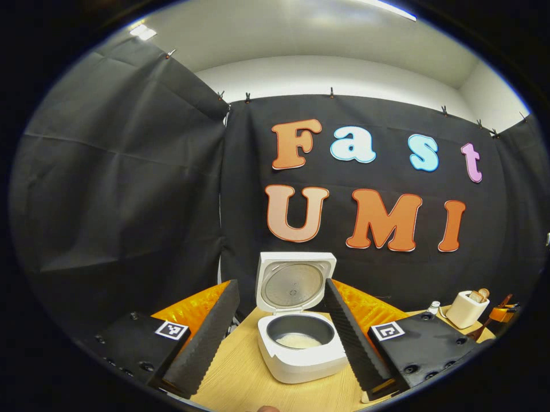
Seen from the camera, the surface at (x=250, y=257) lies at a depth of 965 mm.
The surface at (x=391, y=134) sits 767 mm from the camera.
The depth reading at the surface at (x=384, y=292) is 694 mm.
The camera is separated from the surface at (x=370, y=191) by 783 mm.
